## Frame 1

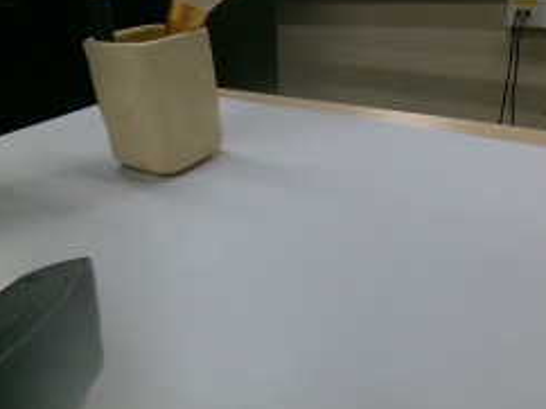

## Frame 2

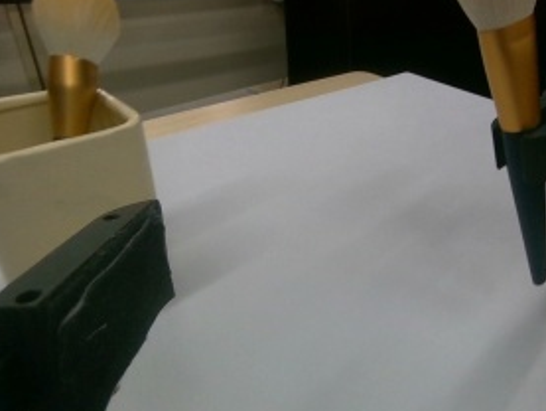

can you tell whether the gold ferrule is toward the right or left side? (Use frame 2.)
right

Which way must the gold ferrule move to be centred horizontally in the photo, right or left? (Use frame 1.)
right

